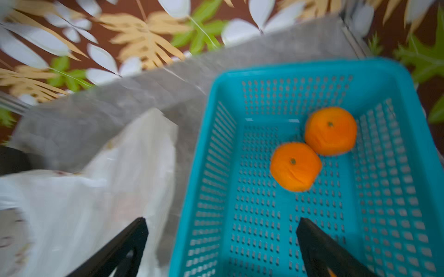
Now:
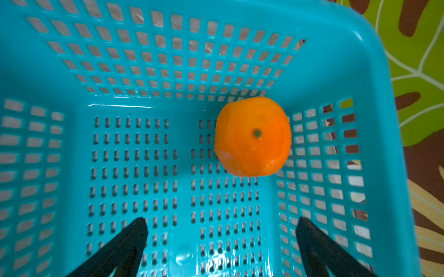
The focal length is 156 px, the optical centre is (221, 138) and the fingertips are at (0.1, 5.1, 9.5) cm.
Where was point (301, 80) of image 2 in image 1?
[360, 95]
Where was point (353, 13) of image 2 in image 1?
[377, 59]
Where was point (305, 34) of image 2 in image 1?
[351, 73]
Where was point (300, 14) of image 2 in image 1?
[342, 66]
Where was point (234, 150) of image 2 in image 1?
[316, 134]
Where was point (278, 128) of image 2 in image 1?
[345, 121]
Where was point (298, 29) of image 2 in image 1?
[346, 71]
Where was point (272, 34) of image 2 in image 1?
[332, 76]
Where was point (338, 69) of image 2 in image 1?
[379, 85]
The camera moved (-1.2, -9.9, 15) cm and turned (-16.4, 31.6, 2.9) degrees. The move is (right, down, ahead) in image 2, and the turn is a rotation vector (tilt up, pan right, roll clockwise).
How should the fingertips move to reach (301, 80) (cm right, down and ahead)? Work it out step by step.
In image 1: (360, 95)
Lens distortion: small
Without the rotation = (360, 95) rotated by (16.4, -31.6, -2.9) degrees = (253, 55)
Shift in x = 253 - 301 = -48 px
Pixels from centre = 253 - 221 = 32 px
Depth = (focal length * move right - pixels from centre * move ahead) / shift = (156 * (-1.2) - 32 * 15) / (-48) = (-187.2 - 480) / (-48) = -667.2 / (-48) = 13.9 cm
Right of the camera ≈ 7.2 cm
Down from the camera ≈ -4.8 cm
From the fingertips = (right, down, depth) - fingertips = (7.2, -4.8, 13.9) - (0.1, 5.1, 9.5) = (7.1, -9.9, 4.4) cm
Between the fingers? no
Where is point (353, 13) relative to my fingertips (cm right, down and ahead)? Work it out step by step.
In image 1: (377, 59)
Lens distortion: small
Without the rotation = (377, 59) rotated by (16.4, -31.6, -2.9) degrees = (266, 24)
Shift in x = 266 - 353 = -87 px
Pixels from centre = 266 - 221 = 45 px
Depth = (focal length * move right - pixels from centre * move ahead) / shift = (156 * (-1.2) - 45 * 15) / (-87) = (-187.2 - 675) / (-87) = -862.2 / (-87) = 9.9 cm
Right of the camera ≈ 8.5 cm
Down from the camera ≈ -7.4 cm
From the fingertips = (right, down, depth) - fingertips = (8.5, -7.4, 9.9) - (0.1, 5.1, 9.5) = (8.4, -12.5, 0.4) cm
Between the fingers? no
